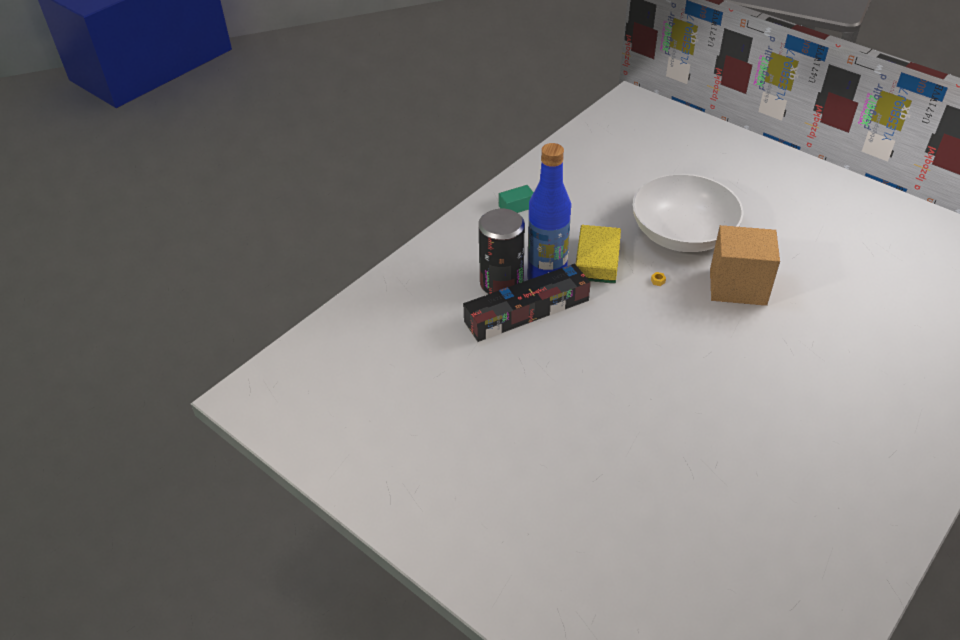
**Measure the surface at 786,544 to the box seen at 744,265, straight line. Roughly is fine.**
Approx. 0.4 m.

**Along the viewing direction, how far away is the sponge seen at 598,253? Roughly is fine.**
Approx. 1.4 m.

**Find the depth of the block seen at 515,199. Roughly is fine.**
Approx. 1.5 m.

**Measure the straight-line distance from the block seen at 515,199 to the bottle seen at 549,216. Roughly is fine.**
Approx. 0.2 m.

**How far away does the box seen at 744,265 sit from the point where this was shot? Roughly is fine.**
Approx. 1.3 m.

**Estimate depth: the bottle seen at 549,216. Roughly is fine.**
Approx. 1.3 m.

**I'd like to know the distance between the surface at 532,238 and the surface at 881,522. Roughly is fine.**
Approx. 0.6 m.

